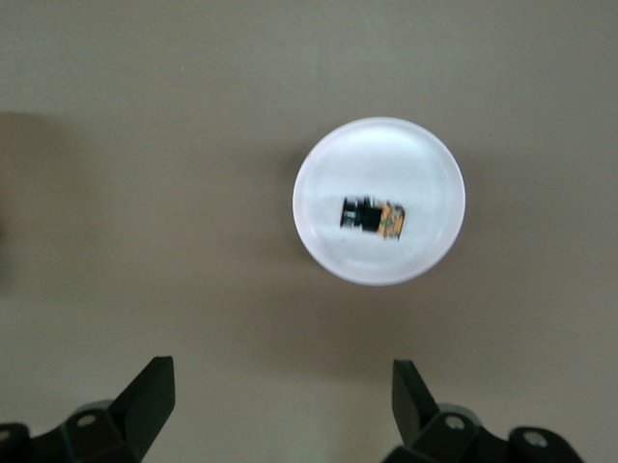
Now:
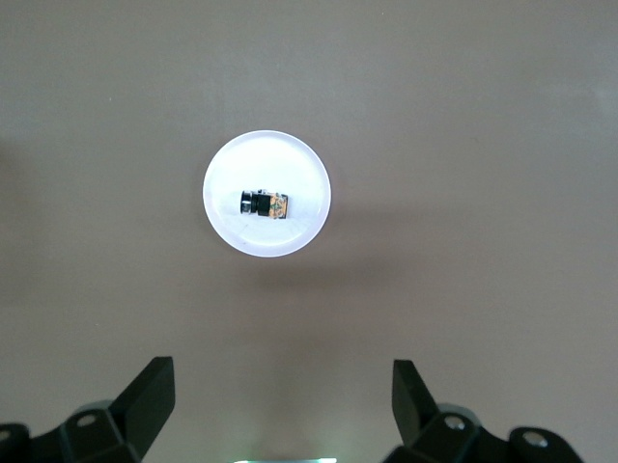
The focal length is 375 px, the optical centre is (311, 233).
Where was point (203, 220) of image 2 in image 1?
[289, 229]
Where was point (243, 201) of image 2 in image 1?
[346, 211]
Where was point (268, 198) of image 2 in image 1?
[379, 211]
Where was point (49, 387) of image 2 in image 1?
[111, 392]
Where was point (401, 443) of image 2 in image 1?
on the gripper
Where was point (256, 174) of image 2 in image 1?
[364, 174]
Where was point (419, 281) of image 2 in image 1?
[569, 330]
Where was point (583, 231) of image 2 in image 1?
out of view
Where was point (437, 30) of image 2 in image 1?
out of view
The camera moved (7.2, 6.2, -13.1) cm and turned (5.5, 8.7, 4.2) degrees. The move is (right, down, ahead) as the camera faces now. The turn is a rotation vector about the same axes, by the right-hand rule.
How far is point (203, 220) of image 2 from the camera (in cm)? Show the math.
In image 1: (289, 229)
Lens distortion: small
With the camera's turn undone = (289, 229) rotated by (-5.5, -8.7, -4.2) degrees = (232, 269)
Disparity in y = 269 - 220 = 49 px
Pixels from centre = 269 - 233 = 36 px
Depth = (focal length * move down - pixels from centre * move ahead) / disparity = (375 * 6.2 - 36 * (-13.1)) / 49 = (2325 - (-471.6)) / 49 = 2796.6 / 49 = 57.1 cm
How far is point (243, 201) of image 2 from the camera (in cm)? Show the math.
In image 1: (346, 211)
Lens distortion: small
With the camera's turn undone = (346, 211) rotated by (-5.5, -8.7, -4.2) degrees = (289, 247)
Disparity in x = 289 - 243 = 46 px
Pixels from centre = 289 - 311 = -22 px
Depth = (focal length * move right - pixels from centre * move ahead) / disparity = (375 * 7.2 - (-22) * (-13.1)) / 46 = (2700 - 288.2) / 46 = 2411.8 / 46 = 52.4 cm
